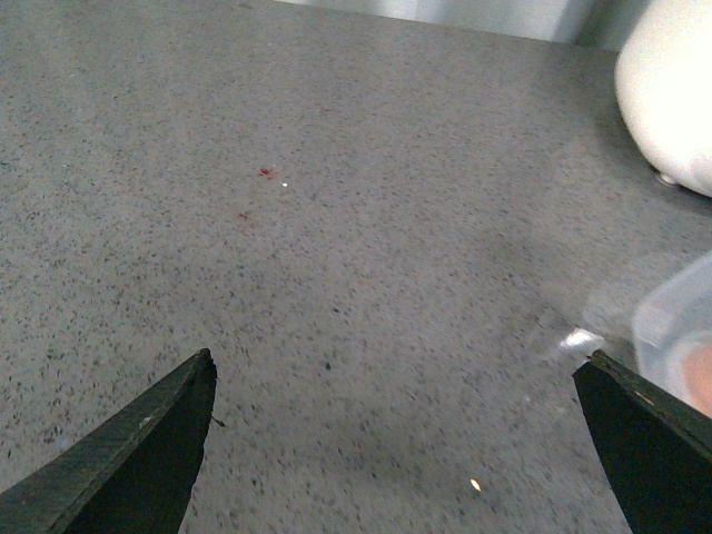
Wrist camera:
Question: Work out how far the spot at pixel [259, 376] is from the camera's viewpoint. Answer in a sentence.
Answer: The distance from the camera to the spot at pixel [259, 376] is 0.224 m.

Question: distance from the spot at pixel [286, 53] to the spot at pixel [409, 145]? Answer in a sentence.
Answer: Going straight from the spot at pixel [286, 53] to the spot at pixel [409, 145] covers 0.189 m.

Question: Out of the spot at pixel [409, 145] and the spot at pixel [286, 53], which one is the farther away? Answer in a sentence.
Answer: Between the spot at pixel [409, 145] and the spot at pixel [286, 53], the one lying at greater depth is the spot at pixel [286, 53].

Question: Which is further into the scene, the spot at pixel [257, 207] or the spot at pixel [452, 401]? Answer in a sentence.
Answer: Given the spot at pixel [257, 207] and the spot at pixel [452, 401], the farther one from the lens is the spot at pixel [257, 207].

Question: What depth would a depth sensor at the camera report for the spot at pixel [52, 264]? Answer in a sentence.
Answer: Looking through the camera, the spot at pixel [52, 264] is about 0.259 m away.

